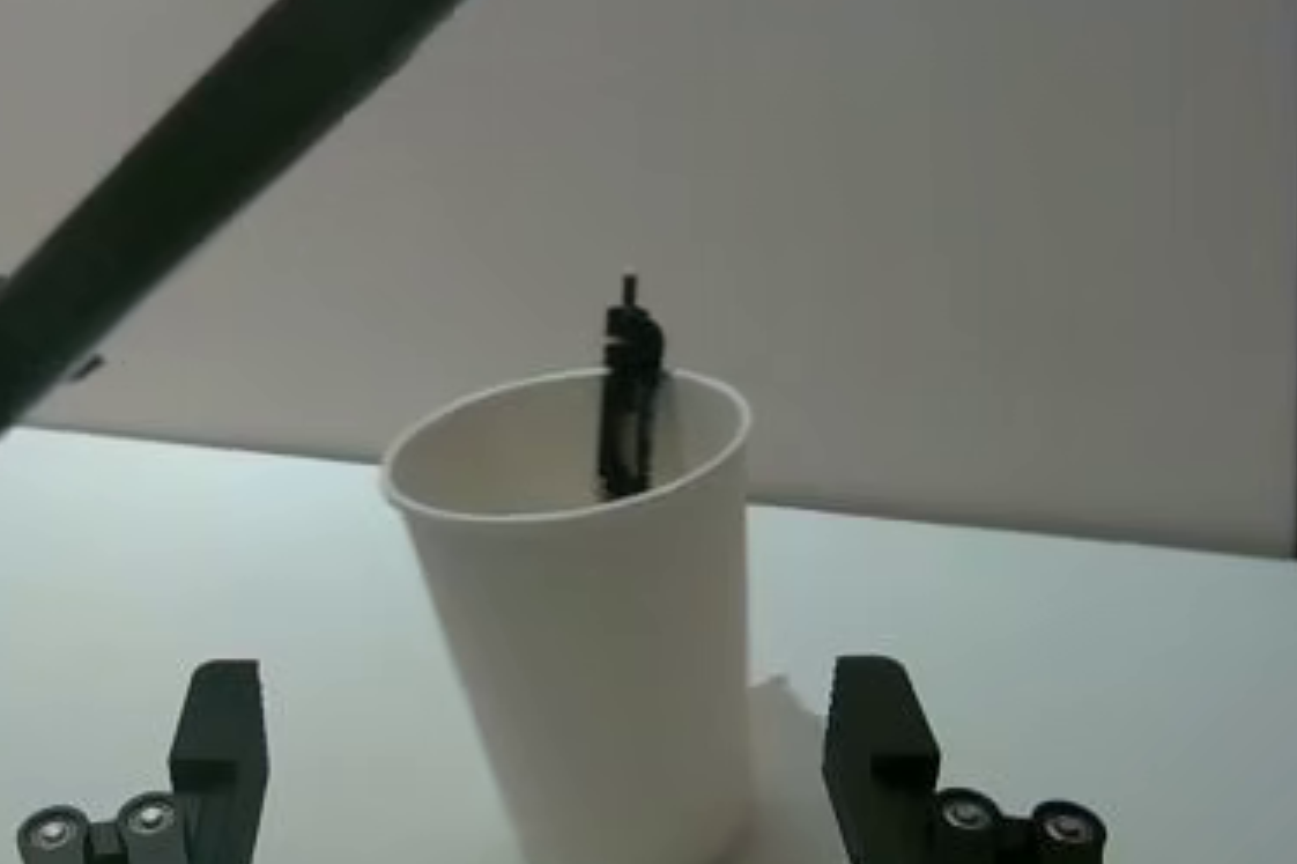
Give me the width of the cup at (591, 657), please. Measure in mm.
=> 72
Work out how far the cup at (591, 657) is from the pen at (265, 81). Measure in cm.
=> 17.9
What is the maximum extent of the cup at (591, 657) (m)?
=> 0.130
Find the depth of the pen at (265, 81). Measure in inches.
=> 6.1
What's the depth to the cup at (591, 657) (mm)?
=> 299
